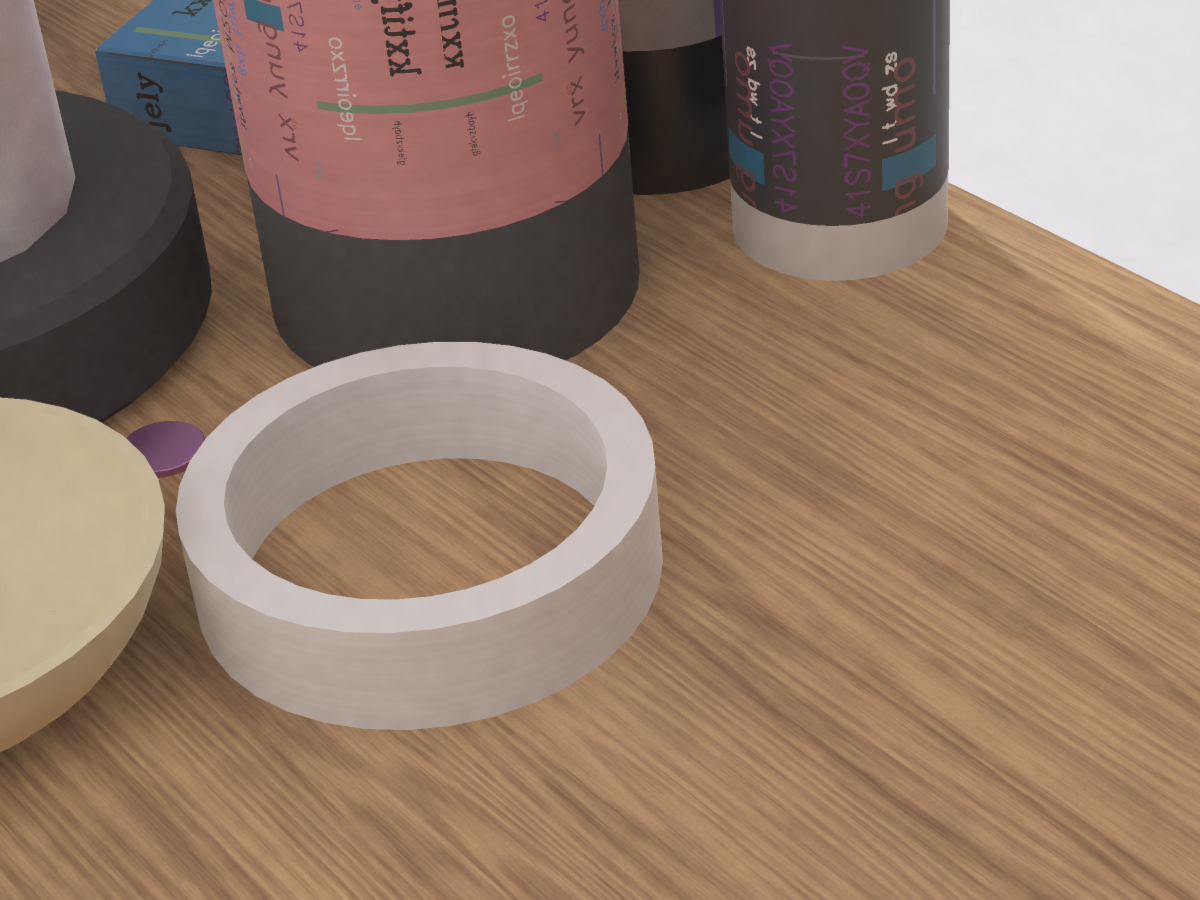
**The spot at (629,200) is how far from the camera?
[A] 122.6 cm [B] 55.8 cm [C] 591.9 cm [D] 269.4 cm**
[B] 55.8 cm

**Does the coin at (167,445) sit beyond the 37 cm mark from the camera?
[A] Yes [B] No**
[A] Yes

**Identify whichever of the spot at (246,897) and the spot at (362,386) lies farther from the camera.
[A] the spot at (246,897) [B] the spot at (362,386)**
[B] the spot at (362,386)

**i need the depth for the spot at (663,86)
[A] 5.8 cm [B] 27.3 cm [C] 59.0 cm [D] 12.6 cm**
[C] 59.0 cm

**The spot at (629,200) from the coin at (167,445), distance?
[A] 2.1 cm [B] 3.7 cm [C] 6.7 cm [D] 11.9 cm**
[D] 11.9 cm

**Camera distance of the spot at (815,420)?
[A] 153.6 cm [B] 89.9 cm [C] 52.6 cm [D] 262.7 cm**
[C] 52.6 cm

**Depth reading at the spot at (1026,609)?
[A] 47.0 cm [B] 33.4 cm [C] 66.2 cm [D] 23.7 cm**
[A] 47.0 cm

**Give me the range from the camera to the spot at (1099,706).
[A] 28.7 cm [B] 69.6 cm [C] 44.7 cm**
[C] 44.7 cm

